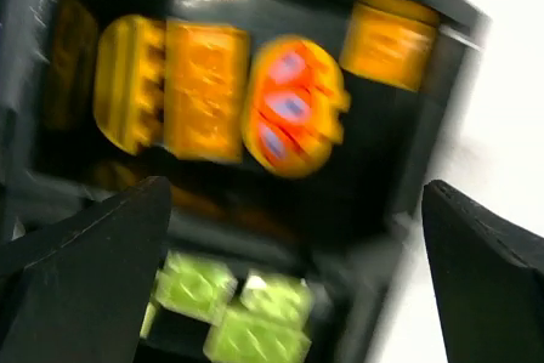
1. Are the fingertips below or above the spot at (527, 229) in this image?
above
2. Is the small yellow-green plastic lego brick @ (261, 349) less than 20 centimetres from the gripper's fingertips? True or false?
true
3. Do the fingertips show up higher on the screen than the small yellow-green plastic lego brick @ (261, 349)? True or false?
true
